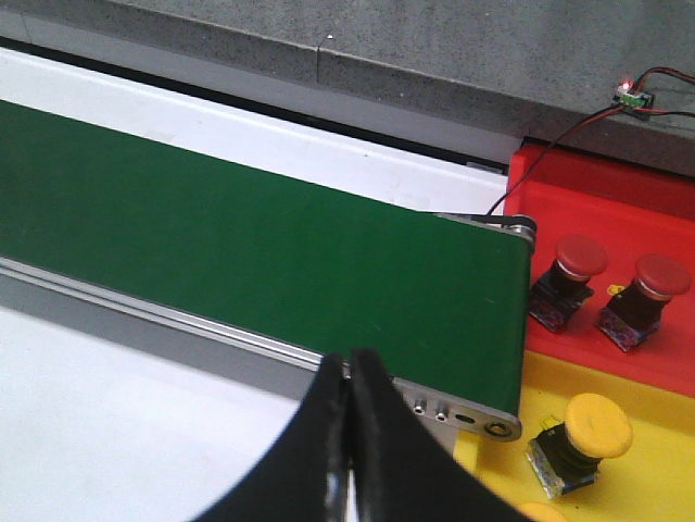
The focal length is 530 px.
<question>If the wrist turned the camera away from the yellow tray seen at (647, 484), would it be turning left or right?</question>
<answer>left</answer>
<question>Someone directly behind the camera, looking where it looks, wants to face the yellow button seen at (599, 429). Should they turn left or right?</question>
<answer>right</answer>
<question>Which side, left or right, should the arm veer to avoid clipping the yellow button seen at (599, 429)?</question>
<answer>left</answer>
